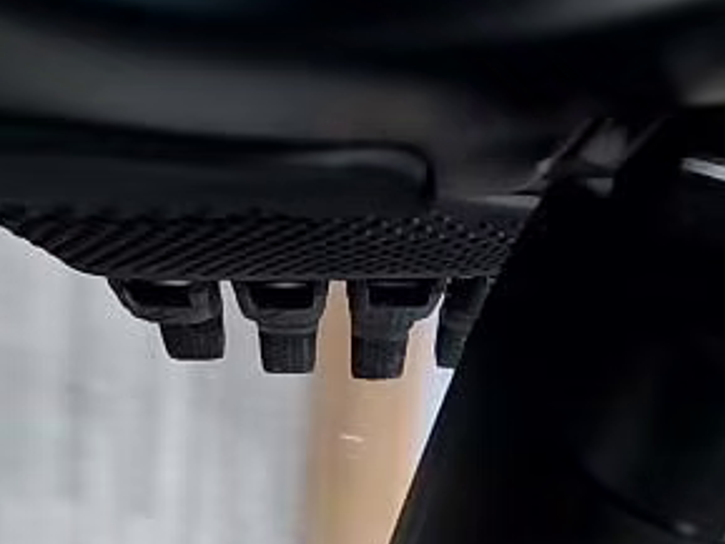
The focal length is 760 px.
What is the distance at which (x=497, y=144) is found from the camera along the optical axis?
6.4cm

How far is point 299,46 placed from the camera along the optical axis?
56 millimetres

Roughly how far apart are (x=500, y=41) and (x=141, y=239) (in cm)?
5.3

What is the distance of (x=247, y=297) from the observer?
145mm

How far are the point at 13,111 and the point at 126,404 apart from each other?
2.764ft

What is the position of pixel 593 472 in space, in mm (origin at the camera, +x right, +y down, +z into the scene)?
(21, 18, 67)

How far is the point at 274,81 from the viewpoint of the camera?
0.191 ft

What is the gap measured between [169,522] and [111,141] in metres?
0.914

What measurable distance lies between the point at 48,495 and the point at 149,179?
79.0 centimetres

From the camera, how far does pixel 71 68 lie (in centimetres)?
5.7

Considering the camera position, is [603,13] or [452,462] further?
[452,462]

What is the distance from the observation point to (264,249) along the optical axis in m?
0.096

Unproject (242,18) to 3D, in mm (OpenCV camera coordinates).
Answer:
(-8, -16, 54)

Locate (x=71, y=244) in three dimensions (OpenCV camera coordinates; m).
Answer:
(-0.036, -0.003, 0.096)

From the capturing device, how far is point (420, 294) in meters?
0.134

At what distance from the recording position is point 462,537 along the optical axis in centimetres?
7.6

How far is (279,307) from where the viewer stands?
5.74 inches

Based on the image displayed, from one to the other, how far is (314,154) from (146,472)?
0.878 m

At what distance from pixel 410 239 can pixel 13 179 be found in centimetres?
4.4
